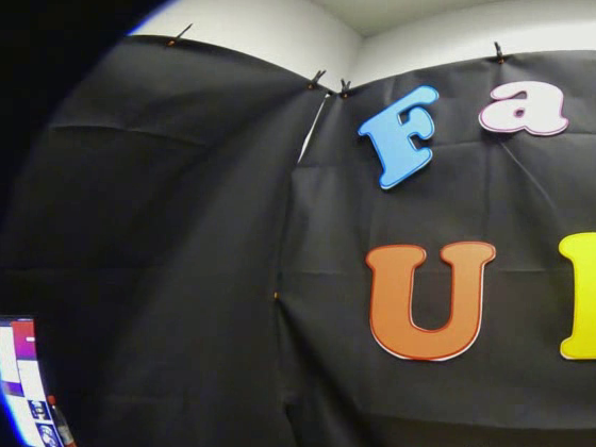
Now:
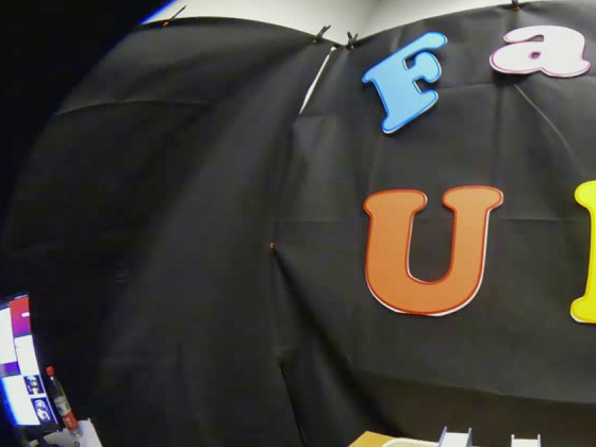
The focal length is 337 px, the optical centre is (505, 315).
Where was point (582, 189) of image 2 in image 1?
[565, 243]
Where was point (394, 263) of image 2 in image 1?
[397, 313]
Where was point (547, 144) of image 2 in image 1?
[532, 201]
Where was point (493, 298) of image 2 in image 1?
[490, 342]
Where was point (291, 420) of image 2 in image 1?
out of view
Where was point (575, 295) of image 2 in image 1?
[563, 336]
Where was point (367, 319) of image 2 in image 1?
[373, 366]
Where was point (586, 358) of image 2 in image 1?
[577, 389]
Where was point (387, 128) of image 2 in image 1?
[385, 184]
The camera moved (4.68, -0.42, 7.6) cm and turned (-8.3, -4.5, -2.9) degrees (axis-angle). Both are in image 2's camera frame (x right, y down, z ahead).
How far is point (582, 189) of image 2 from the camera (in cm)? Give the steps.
Same point in image 1: (565, 243)
Lens distortion: too large to triangulate
Estimated depth ~ 54.6 cm
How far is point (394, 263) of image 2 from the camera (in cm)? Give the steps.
Same point in image 1: (397, 313)
Lens distortion: too large to triangulate
Estimated depth ~ 64.8 cm
